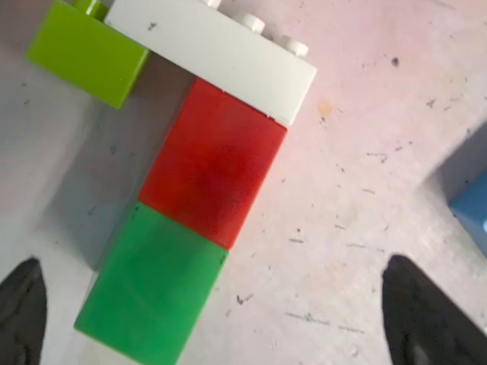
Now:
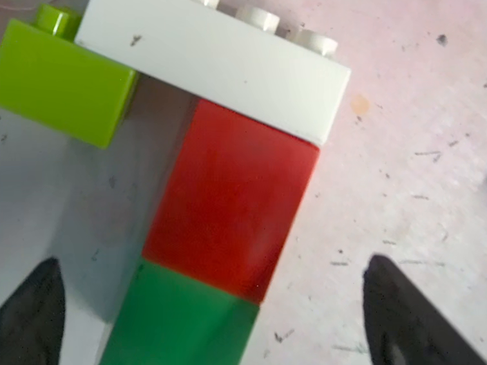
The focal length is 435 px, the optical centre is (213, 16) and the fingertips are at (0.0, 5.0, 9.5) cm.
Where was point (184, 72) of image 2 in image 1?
[187, 55]
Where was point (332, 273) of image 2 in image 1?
[290, 248]
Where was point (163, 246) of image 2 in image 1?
[156, 192]
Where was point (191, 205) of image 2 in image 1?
[181, 163]
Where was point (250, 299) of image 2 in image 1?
[220, 246]
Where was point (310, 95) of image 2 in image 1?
[284, 86]
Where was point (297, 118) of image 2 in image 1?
[272, 102]
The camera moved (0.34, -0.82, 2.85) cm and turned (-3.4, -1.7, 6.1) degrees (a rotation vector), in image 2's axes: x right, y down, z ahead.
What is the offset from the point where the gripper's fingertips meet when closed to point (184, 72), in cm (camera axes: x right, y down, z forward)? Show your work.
In image 1: (187, 55)
Lens distortion: small
Corrected for the turn = (187, 55) rotated by (3.4, 1.7, -6.1) degrees = (203, 31)
Disparity in y = 31 - 72 = -41 px
Pixels from centre = 31 - 16 = 15 px
Depth = (focal length * move down - pixels from centre * move ahead) / disparity = (435 * (-0.82) - 15 * 2.85) / (-41) = (-356.7 - 42.75) / (-41) = -399.45 / (-41) = 9.7 cm
Right of the camera = (x - centre x) * depth / focal length = (184 - 213) * 9.7 / 435 = -0.6 cm
Down from the camera = (y - centre y) * depth / focal length = (72 - 16) * 9.7 / 435 = 1.2 cm
From the fingertips = (right, down, depth) - fingertips = (-0.6, 1.2, 9.7) - (0.0, 5.0, 9.5) = (-0.6, -3.8, 0.2) cm
Between the fingers? no
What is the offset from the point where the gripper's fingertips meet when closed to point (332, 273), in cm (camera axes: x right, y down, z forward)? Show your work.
In image 1: (290, 248)
Lens distortion: small
Corrected for the turn = (290, 248) rotated by (3.4, 1.7, -6.1) degrees = (323, 207)
Disparity in y = 207 - 273 = -66 px
Pixels from centre = 207 - 16 = 191 px
Depth = (focal length * move down - pixels from centre * move ahead) / disparity = (435 * (-0.82) - 191 * 2.85) / (-66) = (-356.7 - 544.35) / (-66) = -901.05 / (-66) = 13.7 cm
Right of the camera ~ 3.8 cm
Down from the camera ~ 7.5 cm
From the fingertips = (right, down, depth) - fingertips = (3.8, 7.5, 13.7) - (0.0, 5.0, 9.5) = (3.8, 2.5, 4.2) cm
Between the fingers? no
